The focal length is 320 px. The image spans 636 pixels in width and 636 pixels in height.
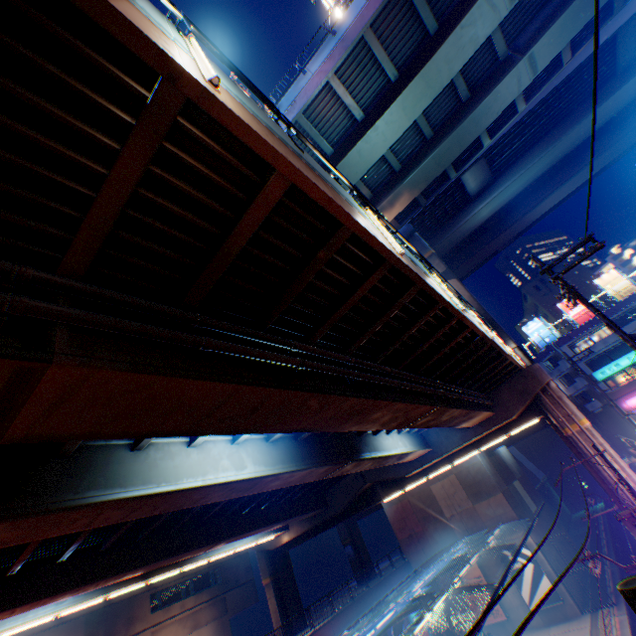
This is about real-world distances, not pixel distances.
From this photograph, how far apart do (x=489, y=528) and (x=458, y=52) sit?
117 ft

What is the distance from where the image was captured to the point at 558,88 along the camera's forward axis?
2616 cm

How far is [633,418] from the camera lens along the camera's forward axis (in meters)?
40.9

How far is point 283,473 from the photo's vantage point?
12.9 m

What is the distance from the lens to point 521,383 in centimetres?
2195

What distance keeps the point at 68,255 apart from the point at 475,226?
35.9m

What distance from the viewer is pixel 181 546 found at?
18.5 meters

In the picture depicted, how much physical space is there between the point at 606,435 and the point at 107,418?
196ft

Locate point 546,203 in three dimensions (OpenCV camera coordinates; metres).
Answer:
(24.88, -12.52, 34.69)

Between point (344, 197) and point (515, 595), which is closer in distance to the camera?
point (344, 197)

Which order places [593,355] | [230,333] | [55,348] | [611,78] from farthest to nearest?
[593,355] > [611,78] > [230,333] > [55,348]

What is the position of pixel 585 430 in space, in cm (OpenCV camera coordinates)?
(1648, 694, 1956)

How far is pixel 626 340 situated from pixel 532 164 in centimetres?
2697

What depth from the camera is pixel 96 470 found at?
8.23m

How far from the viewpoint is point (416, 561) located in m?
32.4

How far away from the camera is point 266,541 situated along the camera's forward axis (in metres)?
32.2

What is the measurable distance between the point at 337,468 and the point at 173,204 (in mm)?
15453

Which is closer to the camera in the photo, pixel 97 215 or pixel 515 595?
pixel 97 215

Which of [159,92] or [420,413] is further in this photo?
[420,413]

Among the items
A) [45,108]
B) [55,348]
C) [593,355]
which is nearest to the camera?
[45,108]

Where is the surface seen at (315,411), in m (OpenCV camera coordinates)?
(-0.07, 2.60, 8.80)

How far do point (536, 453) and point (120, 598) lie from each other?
74351mm

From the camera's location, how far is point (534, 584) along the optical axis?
2592 centimetres
